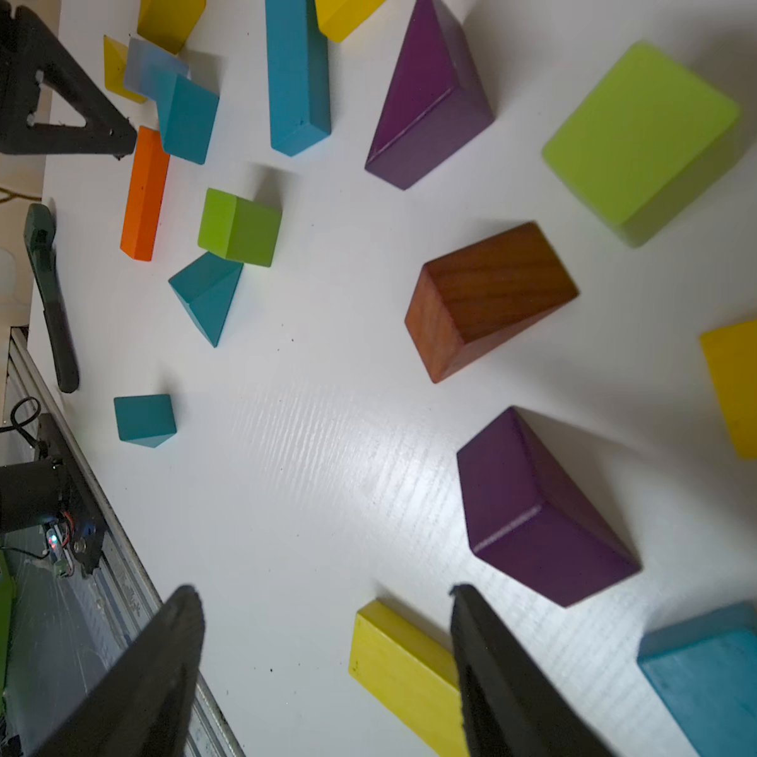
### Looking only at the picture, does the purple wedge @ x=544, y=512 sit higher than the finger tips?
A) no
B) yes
B

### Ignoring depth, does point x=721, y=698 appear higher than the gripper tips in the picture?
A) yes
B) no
B

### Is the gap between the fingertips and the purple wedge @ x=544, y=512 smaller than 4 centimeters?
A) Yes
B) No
B

